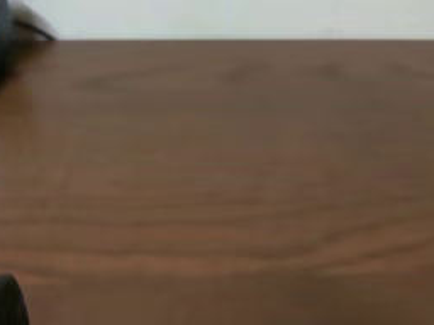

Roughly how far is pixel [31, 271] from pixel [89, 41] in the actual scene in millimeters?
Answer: Going straight from pixel [31, 271] to pixel [89, 41] covers 324 millimeters.
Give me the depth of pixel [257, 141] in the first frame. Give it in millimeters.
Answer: The camera sees pixel [257, 141] in the first frame at a depth of 421 millimeters.
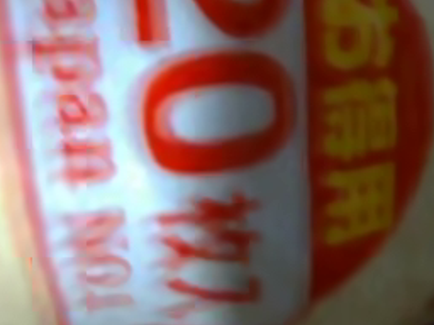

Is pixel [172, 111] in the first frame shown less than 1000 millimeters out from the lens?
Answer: yes
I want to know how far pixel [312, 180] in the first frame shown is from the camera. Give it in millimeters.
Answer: From where the picture was taken, pixel [312, 180] in the first frame shown is about 377 millimeters away.
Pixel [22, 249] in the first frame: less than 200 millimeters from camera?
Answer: no
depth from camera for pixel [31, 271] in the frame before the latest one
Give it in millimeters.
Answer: The range from the camera to pixel [31, 271] in the frame before the latest one is 328 millimeters.
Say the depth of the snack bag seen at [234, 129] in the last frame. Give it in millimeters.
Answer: The snack bag seen at [234, 129] in the last frame is at a depth of 75 millimeters.
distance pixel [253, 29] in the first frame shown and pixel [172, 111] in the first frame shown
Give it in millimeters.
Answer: The 3D distance between pixel [253, 29] in the first frame shown and pixel [172, 111] in the first frame shown comes to 166 millimeters.
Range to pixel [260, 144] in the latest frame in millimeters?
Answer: From where the picture was taken, pixel [260, 144] in the latest frame is about 76 millimeters away.
